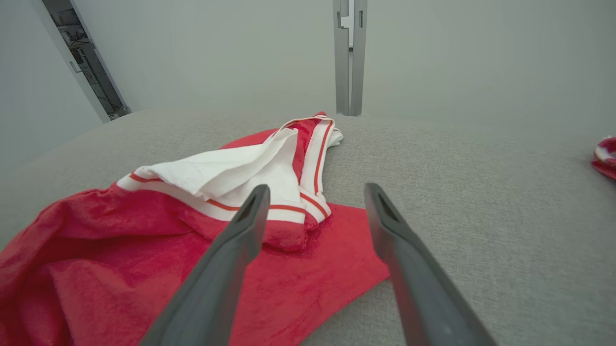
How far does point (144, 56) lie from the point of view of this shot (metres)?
Around 0.844 metres.
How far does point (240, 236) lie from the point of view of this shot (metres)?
Around 0.080 metres.
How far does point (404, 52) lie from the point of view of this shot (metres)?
Around 0.571 metres.
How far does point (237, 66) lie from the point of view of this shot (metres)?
Around 0.745 metres.
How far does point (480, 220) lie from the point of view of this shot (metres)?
Around 0.199 metres.
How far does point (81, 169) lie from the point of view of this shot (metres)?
Around 0.336 metres.
